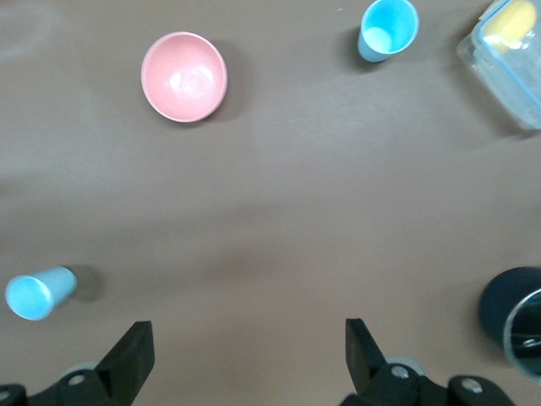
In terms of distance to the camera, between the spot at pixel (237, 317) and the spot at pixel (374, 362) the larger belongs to the spot at pixel (237, 317).
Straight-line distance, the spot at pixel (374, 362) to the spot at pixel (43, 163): 67.6 cm.
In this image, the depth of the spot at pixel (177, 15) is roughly 54.3 cm.
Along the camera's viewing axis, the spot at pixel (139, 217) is 60.0 cm out.
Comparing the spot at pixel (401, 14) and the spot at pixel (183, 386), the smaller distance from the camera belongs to the spot at pixel (401, 14).
